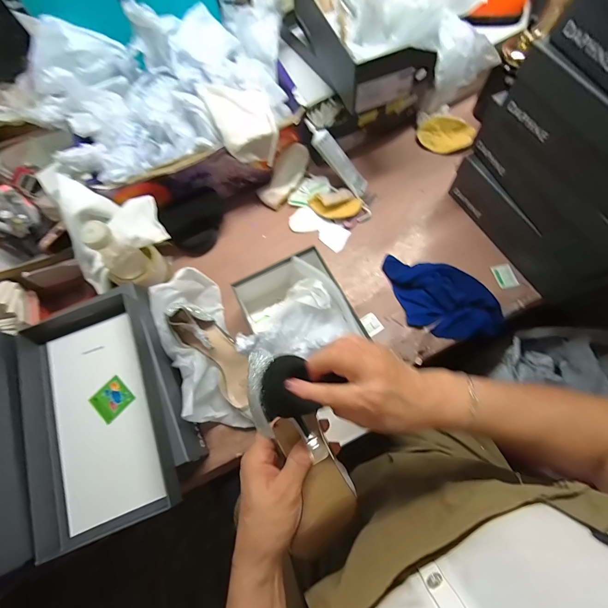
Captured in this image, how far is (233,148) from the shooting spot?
0.55 metres

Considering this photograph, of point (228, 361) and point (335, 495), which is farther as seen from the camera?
point (228, 361)

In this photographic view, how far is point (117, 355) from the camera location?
49.3cm

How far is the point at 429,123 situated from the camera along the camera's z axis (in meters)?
0.69

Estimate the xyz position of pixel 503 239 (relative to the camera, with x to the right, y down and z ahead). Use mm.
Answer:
(370, -120, 604)

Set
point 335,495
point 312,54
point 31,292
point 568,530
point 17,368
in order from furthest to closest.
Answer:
point 312,54, point 31,292, point 17,368, point 335,495, point 568,530

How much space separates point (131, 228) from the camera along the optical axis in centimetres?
56.0

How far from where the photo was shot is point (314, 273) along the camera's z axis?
53.4 centimetres

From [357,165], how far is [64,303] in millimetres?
656

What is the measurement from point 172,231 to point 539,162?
61.9 cm

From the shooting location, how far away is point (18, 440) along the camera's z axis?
41.3 cm

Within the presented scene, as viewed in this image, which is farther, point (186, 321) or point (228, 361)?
point (228, 361)

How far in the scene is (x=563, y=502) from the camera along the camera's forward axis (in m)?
0.24

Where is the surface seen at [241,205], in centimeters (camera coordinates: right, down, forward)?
(-13.0, -20.6, 67.6)

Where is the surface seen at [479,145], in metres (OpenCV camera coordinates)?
(0.304, -0.275, 0.561)

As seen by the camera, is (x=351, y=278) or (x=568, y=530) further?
(x=351, y=278)

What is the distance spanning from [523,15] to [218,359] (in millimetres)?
894

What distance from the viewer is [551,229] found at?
0.50m

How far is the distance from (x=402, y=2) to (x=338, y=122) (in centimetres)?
21.5

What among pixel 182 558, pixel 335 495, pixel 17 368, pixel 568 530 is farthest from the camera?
pixel 182 558

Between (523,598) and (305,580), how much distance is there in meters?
0.33

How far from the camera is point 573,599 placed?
18.7cm

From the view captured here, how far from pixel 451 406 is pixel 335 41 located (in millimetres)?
561
